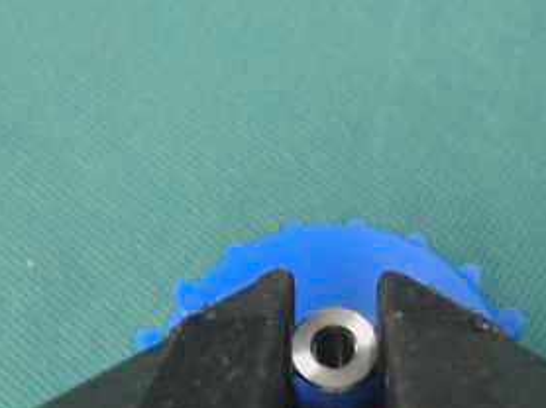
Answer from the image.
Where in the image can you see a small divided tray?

no small divided tray in this image

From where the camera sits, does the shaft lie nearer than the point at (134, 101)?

yes

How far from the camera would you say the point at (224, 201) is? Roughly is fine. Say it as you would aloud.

nine inches

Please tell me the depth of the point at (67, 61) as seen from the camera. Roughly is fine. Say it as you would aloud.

ten inches

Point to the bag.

not in frame

